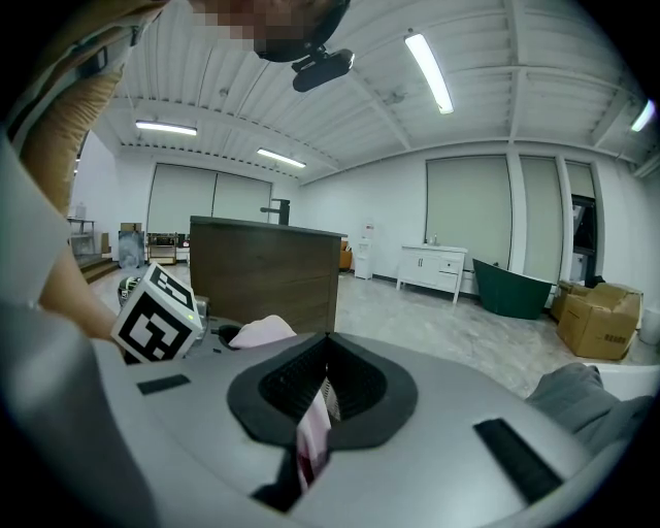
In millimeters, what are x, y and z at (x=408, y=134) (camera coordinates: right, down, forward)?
(1499, -2307, 2280)

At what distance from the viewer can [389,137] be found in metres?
2.49

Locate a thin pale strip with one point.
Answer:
(312, 438)

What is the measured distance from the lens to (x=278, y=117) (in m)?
2.10

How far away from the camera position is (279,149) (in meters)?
3.21

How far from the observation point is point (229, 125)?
193.8 cm

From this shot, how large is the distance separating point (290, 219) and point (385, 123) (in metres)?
3.94

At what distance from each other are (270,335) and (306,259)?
311mm

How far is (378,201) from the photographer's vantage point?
128.95 inches

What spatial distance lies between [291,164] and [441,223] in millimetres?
4120

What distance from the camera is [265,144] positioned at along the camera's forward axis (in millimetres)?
2998

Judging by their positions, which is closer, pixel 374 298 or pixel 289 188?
pixel 374 298

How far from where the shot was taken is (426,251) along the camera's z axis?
2.18 metres

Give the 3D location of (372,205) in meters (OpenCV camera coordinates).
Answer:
(0.997, -1.177, 3.381)

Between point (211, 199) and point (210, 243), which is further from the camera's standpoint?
point (211, 199)

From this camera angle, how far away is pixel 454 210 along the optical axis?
229.0 centimetres

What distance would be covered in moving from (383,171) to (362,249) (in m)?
1.84
